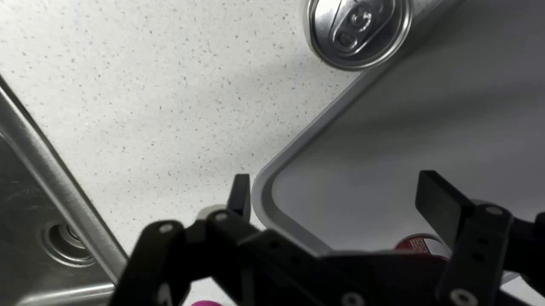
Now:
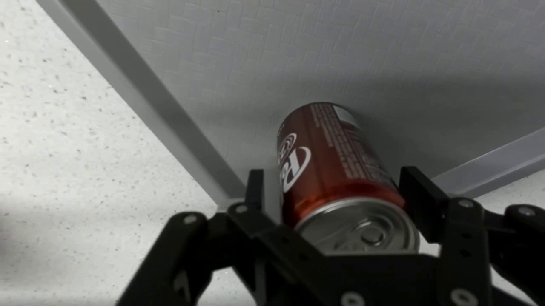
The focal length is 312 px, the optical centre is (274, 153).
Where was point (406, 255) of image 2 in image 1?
on the gripper
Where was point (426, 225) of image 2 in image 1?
on the gripper
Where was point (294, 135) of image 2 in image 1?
hidden
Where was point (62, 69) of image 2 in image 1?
hidden
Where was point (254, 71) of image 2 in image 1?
[358, 236]
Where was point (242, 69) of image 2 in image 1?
[351, 237]
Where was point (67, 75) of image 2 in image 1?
hidden
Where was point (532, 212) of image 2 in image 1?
on the gripper
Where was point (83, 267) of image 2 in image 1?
out of view
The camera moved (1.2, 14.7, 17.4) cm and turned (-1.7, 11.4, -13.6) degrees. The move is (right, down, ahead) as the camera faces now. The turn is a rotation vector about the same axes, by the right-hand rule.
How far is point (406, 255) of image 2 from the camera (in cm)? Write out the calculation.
Same point in image 1: it moves with the camera, so can't triangulate
Estimated depth ≈ 9.7 cm
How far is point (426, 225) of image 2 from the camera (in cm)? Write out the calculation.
Same point in image 1: it moves with the camera, so can't triangulate
Estimated depth ≈ 13.5 cm
